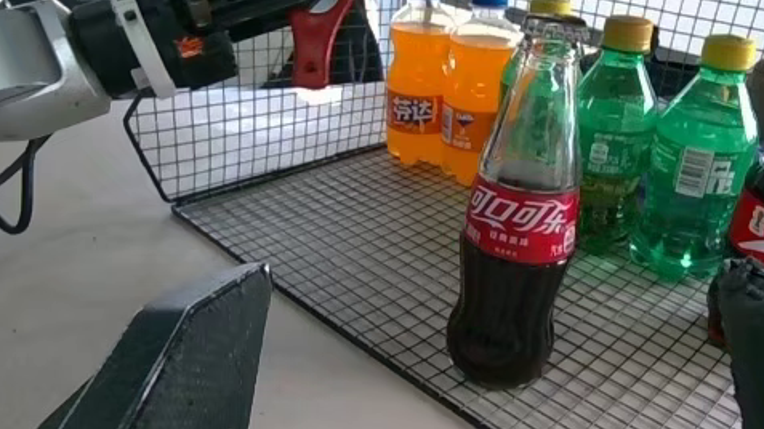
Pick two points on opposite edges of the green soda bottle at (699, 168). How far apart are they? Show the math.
Real size ~ 15.5 cm
Edges: (675, 280), (729, 36)
Size in pixels = sqrt((729 - 675)**2 + (280 - 36)**2) = 250 px
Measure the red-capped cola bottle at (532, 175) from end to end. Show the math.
Real size ~ 16.8 cm
Edges: (485, 384), (568, 19)
Size in pixels = sqrt((568 - 485)**2 + (384 - 19)**2) = 374 px
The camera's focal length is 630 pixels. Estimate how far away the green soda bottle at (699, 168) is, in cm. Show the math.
Depth = focal length * real size / size in pixels = 630 * 15.5 / 250 = 39.1 cm
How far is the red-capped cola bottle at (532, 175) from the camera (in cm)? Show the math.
Depth = focal length * real size / size in pixels = 630 * 16.8 / 374 = 28.3 cm
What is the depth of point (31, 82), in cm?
29.7
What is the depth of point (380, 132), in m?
0.62
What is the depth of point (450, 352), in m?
0.31
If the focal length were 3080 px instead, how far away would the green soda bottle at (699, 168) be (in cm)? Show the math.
Depth = focal length * real size / size in pixels = 3080 * 15.5 / 250 = 191.0 cm
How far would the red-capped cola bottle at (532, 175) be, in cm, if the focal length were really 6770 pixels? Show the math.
Depth = focal length * real size / size in pixels = 6770 * 16.8 / 374 = 304.1 cm
